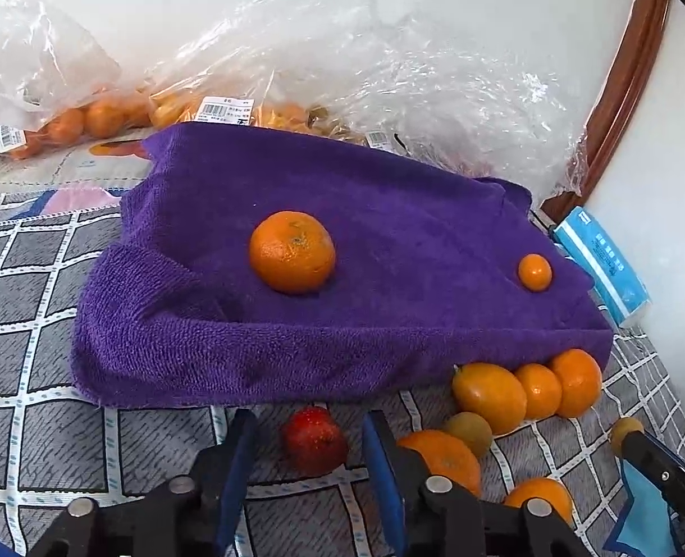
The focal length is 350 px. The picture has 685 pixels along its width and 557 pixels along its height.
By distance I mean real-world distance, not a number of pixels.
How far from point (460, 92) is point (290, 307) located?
0.302 metres

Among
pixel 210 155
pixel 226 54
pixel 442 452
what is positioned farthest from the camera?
pixel 226 54

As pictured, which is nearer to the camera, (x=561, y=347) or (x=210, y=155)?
(x=561, y=347)

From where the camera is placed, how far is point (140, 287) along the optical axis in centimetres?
9.5

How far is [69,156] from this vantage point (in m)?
0.215

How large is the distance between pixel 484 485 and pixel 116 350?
16.0 centimetres

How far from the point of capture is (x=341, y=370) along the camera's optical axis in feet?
0.405

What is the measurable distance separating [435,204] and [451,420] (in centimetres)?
23.6

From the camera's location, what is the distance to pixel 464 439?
125mm

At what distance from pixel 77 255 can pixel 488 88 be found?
14.48 inches

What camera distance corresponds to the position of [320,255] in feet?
0.527

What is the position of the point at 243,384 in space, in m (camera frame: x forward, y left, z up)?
(0.113, 0.035, -0.037)

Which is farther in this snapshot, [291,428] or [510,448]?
[510,448]

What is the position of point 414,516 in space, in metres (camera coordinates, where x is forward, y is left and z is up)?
(0.064, -0.018, -0.053)

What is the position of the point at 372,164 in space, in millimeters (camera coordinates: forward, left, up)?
(295, -28, 101)

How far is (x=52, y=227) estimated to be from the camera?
6.02 inches

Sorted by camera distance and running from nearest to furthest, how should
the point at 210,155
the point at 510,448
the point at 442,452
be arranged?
1. the point at 442,452
2. the point at 510,448
3. the point at 210,155

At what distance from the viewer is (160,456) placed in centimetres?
9.4

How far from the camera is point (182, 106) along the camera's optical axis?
0.287 meters

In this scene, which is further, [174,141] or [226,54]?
[226,54]

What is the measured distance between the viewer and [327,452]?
0.340ft

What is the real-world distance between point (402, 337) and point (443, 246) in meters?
0.157

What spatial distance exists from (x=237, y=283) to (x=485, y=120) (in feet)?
1.055
